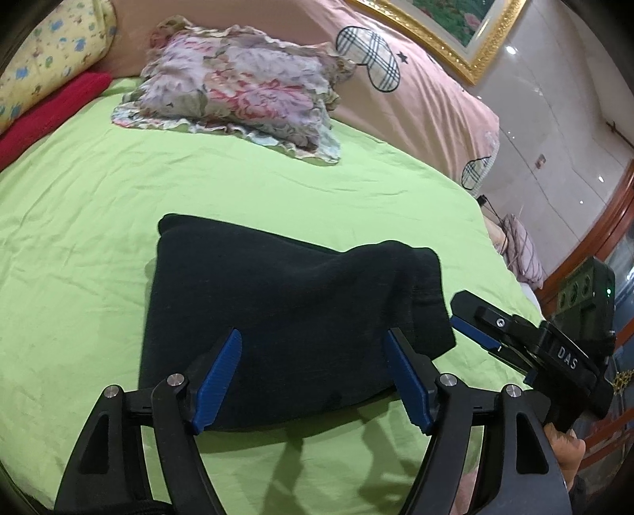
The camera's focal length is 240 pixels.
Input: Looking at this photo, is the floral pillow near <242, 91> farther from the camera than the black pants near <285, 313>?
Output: Yep.
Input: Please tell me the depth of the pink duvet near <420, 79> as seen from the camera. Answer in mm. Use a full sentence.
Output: The camera sees the pink duvet near <420, 79> at a depth of 492 mm.
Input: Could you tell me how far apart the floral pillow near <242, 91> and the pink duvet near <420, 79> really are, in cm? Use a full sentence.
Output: The actual distance between the floral pillow near <242, 91> and the pink duvet near <420, 79> is close to 50.9 cm.
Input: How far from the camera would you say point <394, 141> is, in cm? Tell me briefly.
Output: Point <394, 141> has a depth from the camera of 59.0 cm.
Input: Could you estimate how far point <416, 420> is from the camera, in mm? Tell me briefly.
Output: The distance from the camera to point <416, 420> is 66 mm.
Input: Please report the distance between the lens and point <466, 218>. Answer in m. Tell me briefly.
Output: Point <466, 218> is at a depth of 0.633 m.
